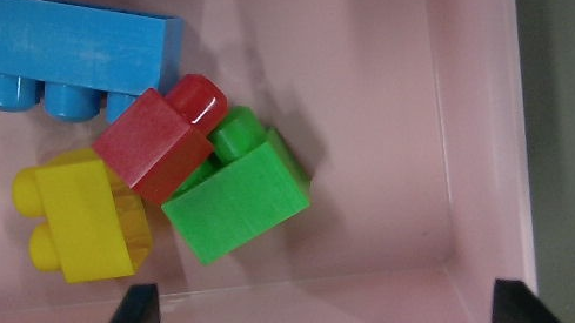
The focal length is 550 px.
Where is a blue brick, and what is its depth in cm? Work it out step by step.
Position in the image: (80, 51)
Opposite edges: (62, 119), (79, 4)
Size in pixels = sqrt((79 - 62)**2 + (119 - 4)**2) = 116 px
True size ~ 5.7 cm
Depth = focal length * true size / size in pixels = 550 * 5.7 / 116 = 27.0 cm
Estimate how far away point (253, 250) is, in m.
0.30
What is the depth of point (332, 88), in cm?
28.4
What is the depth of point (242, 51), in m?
0.28
